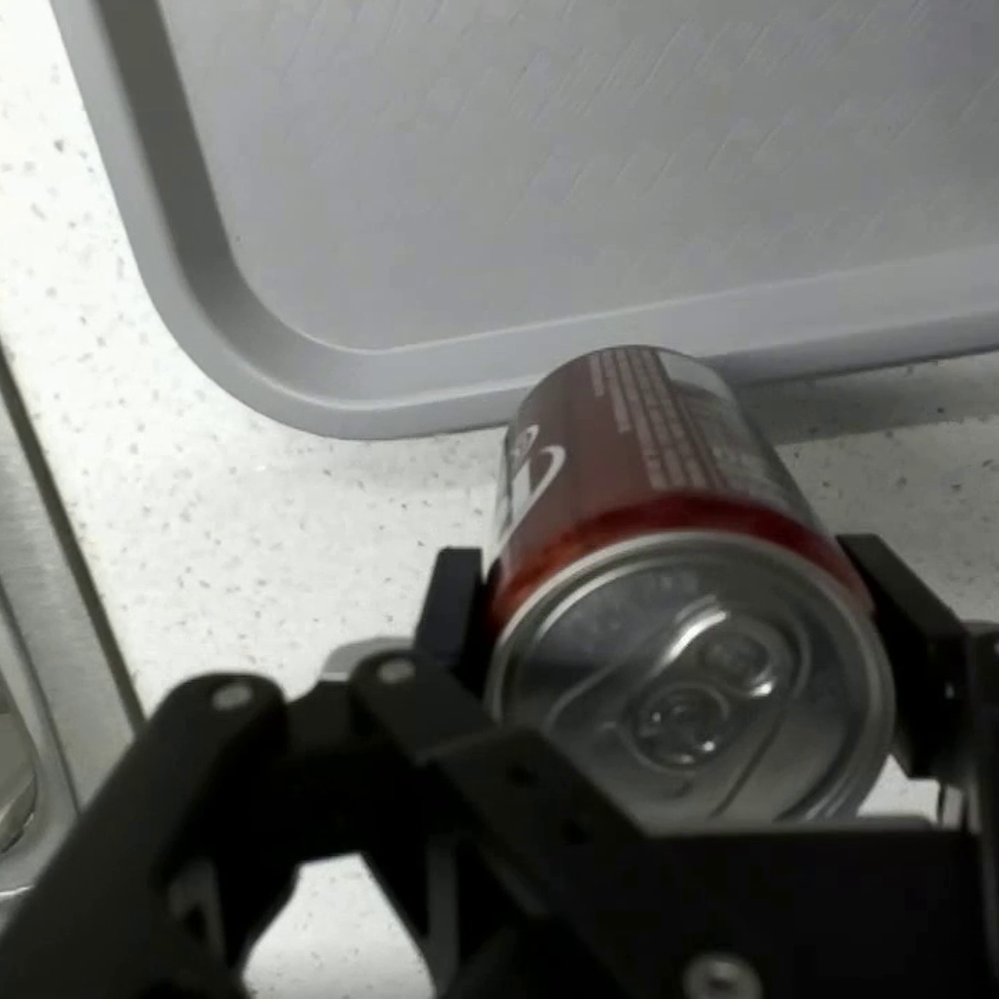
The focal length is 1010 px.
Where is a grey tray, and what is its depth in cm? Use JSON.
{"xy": [457, 189], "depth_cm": 25.6}
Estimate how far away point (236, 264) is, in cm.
27.0
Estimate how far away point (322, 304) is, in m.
0.272
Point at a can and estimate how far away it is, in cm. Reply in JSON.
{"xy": [691, 668], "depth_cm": 13.5}
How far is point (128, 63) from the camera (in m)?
0.244
